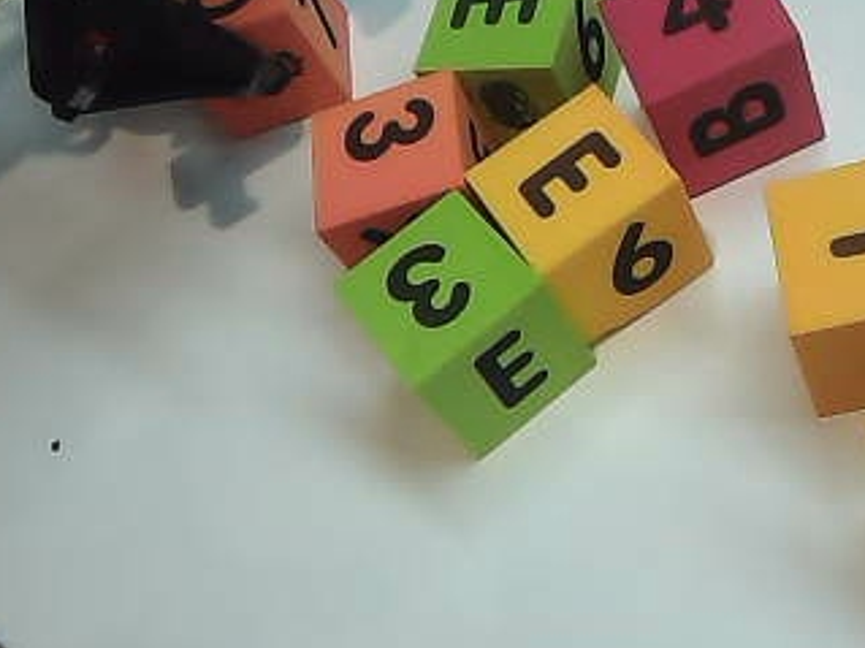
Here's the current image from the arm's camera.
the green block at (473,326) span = 2.7 in
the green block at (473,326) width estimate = 1.9 in
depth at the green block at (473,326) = 13.9 in
